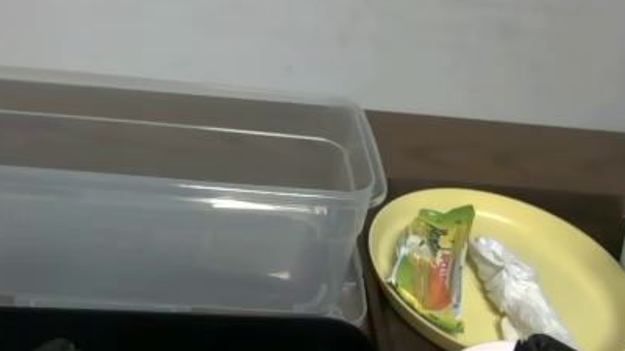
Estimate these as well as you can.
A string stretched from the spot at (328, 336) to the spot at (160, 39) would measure 41 cm.
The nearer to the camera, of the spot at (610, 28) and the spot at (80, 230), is the spot at (80, 230).
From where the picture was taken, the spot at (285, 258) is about 30 cm away.
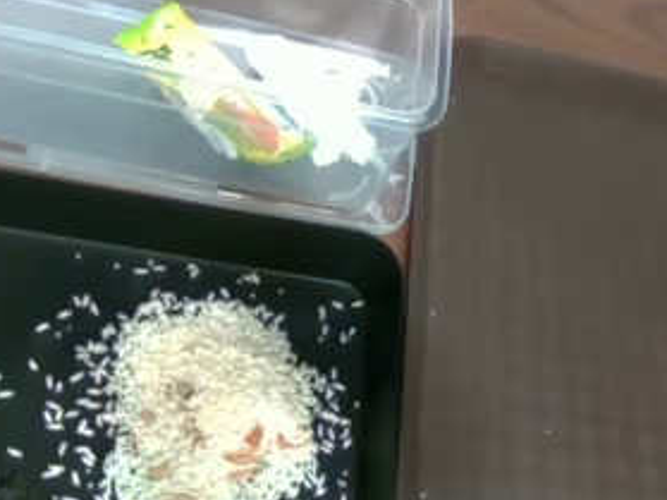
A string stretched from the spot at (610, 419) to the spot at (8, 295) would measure 32 cm.
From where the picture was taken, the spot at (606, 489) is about 40 cm away.
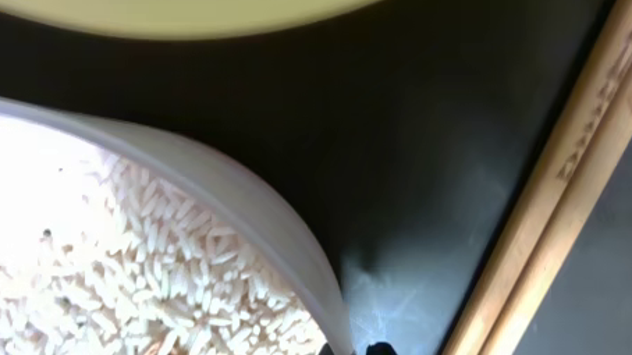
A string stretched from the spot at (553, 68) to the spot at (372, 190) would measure 5 cm.
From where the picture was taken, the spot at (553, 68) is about 9 cm away.
